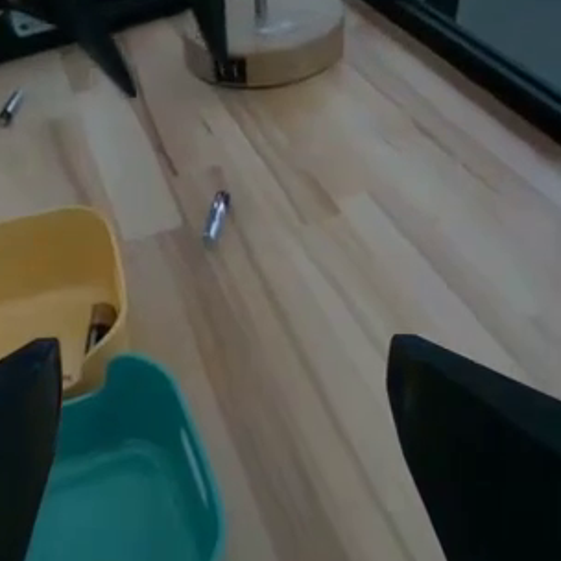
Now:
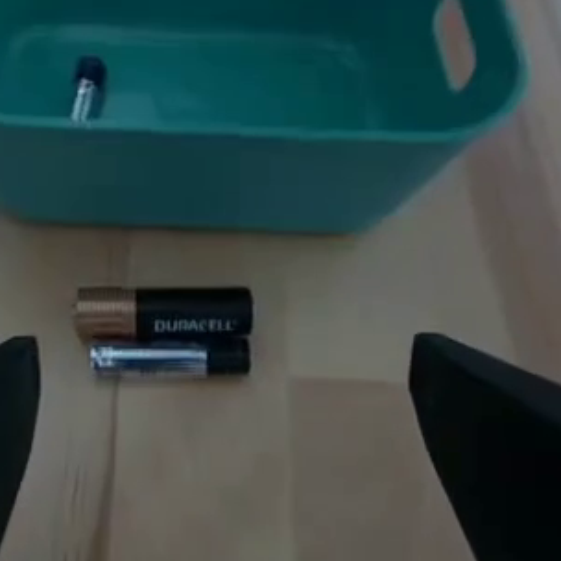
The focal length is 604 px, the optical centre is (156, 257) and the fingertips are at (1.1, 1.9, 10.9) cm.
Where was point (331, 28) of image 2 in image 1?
[131, 435]
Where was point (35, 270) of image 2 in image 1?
out of view
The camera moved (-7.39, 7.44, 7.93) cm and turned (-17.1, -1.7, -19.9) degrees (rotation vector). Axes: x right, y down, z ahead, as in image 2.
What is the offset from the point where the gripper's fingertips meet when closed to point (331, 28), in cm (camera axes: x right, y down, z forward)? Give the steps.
In image 1: (131, 435)
Lens distortion: small
Corrected for the turn = (131, 435) rotated by (17.1, 1.7, 19.9) degrees = (123, 238)
Parallax in y = 238 - 28 = 210 px
Pixels from centre = 238 - 257 = -19 px
Depth = (focal length * move down - pixels from centre * move ahead) / parallax = (604 * 7.44 - (-19) * 7.93) / 210 = (4493.76 - (-150.67)) / 210 = 4644.43 / 210 = 22.1 cm
Right of the camera = (x - centre x) * depth / focal length = (331 - 156) * 22.1 / 604 = 6.4 cm
Down from the camera = (y - centre y) * depth / focal length = (28 - 257) * 22.1 / 604 = -8.4 cm
From the fingertips = (right, down, depth) - fingertips = (6.4, -8.4, 22.1) - (1.1, 1.9, 10.9) = (5.3, -10.3, 11.2) cm
Would closing now pinch that exact spot? no
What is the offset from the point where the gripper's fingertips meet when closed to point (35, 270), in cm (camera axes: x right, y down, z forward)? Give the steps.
In image 1: out of view, so can't triangulate
Estimated depth ≈ 18.1 cm
Right of the camera = (x - centre x) * depth / focal length = (35 - 156) * 18.1 / 604 = -3.6 cm
Down from the camera = (y - centre y) * depth / focal length = (270 - 257) * 18.1 / 604 = 0.4 cm
From the fingertips = (right, down, depth) - fingertips = (-3.6, 0.4, 18.1) - (1.1, 1.9, 10.9) = (-4.7, -1.5, 7.2) cm
Would closing now pinch that exact spot? no
